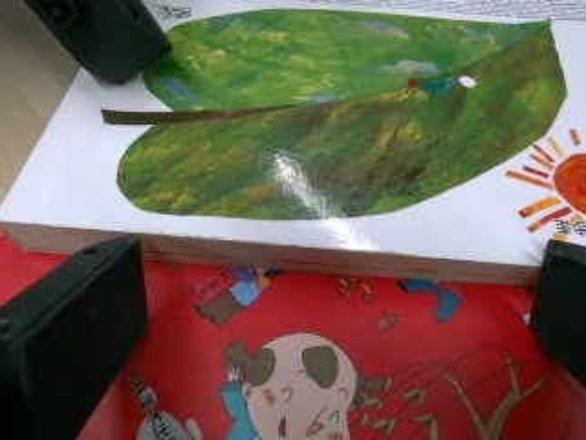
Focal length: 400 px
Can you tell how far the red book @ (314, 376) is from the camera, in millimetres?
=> roughly 89 millimetres
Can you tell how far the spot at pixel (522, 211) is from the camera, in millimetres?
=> roughly 85 millimetres
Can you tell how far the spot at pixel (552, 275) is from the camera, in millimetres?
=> roughly 75 millimetres
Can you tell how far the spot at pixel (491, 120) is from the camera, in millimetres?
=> roughly 100 millimetres
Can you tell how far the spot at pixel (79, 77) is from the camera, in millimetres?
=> roughly 108 millimetres
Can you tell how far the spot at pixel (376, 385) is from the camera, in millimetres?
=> roughly 88 millimetres
